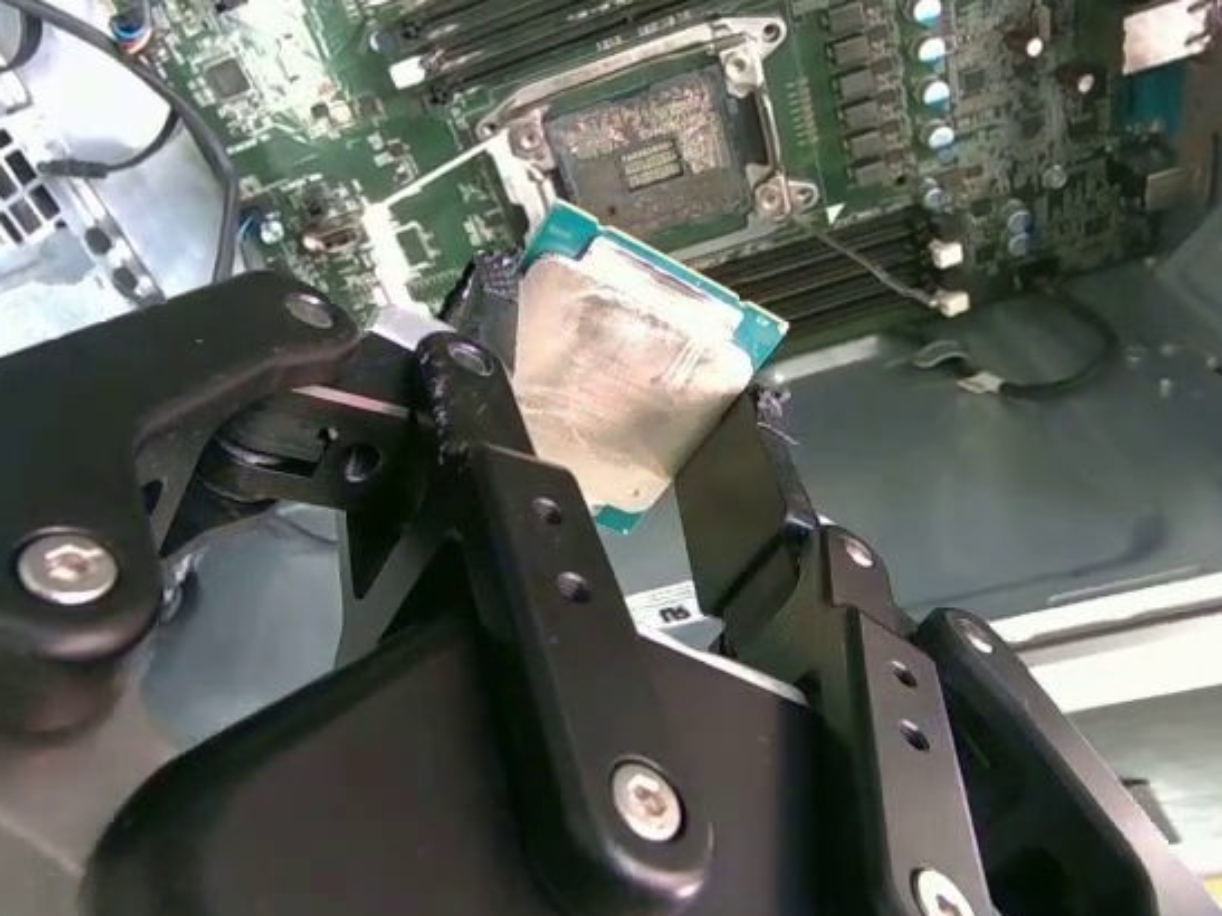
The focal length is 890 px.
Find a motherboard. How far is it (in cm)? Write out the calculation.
Pixel: (930, 83)
Endpoints: (208, 118), (1182, 118)
Apparent span = 1182 - 208 = 974 px
True span ~ 31.2 cm
Depth = focal length * true span / apparent span = 890 * 31.2 / 974 = 28.5 cm
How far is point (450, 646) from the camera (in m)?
0.075
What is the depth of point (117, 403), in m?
0.076
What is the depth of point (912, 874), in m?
0.068
